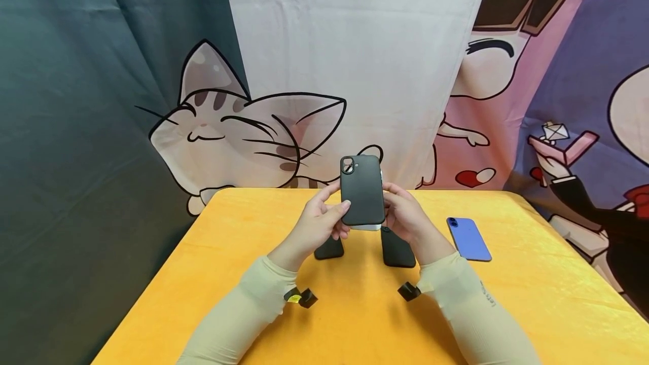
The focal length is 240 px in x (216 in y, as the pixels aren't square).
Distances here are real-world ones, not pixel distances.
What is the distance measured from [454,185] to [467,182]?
38 millimetres

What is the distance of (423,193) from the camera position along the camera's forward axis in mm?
787

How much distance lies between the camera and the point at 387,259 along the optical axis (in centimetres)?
56.0

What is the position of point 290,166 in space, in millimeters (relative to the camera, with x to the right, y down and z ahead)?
(-115, -61, 763)

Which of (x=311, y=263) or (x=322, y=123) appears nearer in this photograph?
(x=311, y=263)

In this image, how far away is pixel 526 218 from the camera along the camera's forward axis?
2.178 ft

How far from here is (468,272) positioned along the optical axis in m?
0.372

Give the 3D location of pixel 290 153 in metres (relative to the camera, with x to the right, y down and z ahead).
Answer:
(-0.111, -0.103, 0.734)

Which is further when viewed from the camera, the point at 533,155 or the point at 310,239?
the point at 533,155

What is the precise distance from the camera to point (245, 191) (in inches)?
32.52

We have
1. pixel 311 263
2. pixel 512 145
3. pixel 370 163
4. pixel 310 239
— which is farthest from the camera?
pixel 512 145

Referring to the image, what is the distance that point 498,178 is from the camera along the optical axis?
757mm

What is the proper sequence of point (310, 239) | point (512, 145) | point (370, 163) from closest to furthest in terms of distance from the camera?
point (310, 239) → point (370, 163) → point (512, 145)

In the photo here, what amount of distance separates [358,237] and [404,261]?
0.132 m

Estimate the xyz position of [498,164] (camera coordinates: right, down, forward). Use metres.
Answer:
(0.533, -0.062, 0.728)

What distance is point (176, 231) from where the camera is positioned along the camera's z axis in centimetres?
62.9

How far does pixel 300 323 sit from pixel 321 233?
0.231 meters

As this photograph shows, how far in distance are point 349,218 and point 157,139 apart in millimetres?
532

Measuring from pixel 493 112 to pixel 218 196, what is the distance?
84.8 centimetres

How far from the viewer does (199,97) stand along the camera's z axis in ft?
2.079

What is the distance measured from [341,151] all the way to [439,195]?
14.11 inches

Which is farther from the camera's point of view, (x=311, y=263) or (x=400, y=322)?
(x=311, y=263)

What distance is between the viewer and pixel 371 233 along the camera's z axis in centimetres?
62.6
